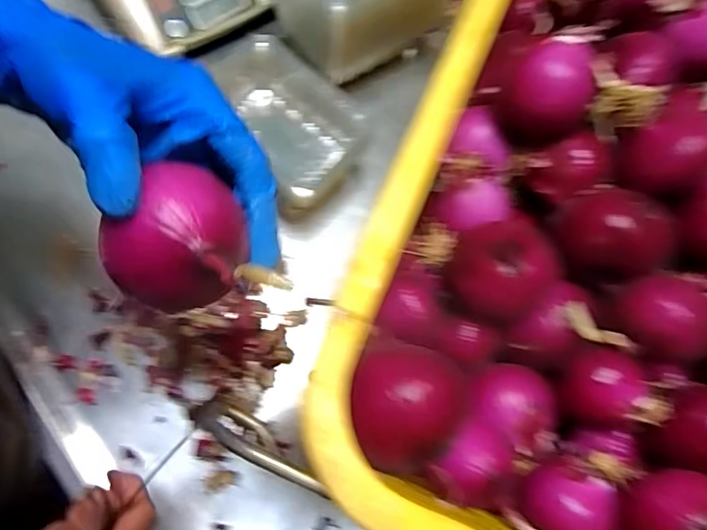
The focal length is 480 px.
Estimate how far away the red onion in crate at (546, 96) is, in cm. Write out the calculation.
Opposite edges: (547, 36), (546, 144)
Physical size ~ 9.1 cm
Size in pixels = sqrt((547 - 546)**2 + (144 - 36)**2) = 108 px
Depth = focal length * physical size / size in pixels = 480 * 9.1 / 108 = 40.4 cm
